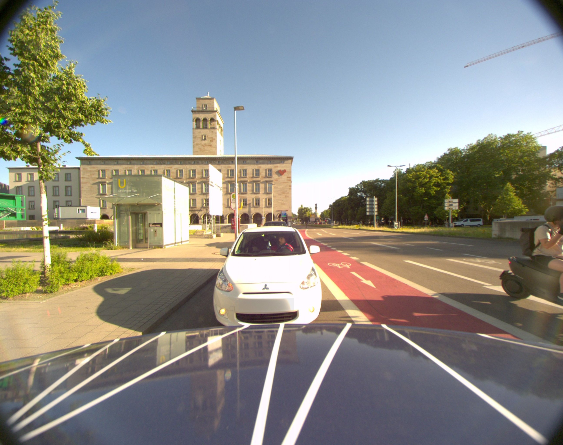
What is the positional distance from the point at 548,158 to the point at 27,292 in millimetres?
89512

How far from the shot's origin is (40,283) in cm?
482

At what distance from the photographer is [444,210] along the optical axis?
117ft

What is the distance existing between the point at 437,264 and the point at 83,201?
256 ft

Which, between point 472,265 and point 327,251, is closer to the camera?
point 472,265

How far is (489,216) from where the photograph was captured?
60.4 metres

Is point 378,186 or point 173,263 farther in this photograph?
point 378,186

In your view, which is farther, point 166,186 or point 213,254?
point 166,186

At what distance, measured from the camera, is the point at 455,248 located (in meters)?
10.4

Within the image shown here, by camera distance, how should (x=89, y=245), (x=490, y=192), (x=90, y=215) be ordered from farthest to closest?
1. (x=490, y=192)
2. (x=90, y=215)
3. (x=89, y=245)

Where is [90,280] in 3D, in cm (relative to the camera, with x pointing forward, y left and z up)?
(507, 494, -144)

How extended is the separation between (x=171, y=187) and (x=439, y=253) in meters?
15.0

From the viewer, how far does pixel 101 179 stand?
5499cm

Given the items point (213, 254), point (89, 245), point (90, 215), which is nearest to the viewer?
point (213, 254)

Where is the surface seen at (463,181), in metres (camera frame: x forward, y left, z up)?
(51.46, -47.16, 11.15)

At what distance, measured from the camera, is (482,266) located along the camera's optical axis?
667 cm

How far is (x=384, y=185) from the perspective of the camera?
71.8m

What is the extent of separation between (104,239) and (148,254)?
7.40m

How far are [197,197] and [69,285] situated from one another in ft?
181

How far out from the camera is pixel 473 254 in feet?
28.8

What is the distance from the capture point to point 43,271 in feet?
16.1

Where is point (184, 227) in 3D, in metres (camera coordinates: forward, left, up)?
(14.03, 6.96, -0.18)

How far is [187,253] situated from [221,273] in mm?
8380
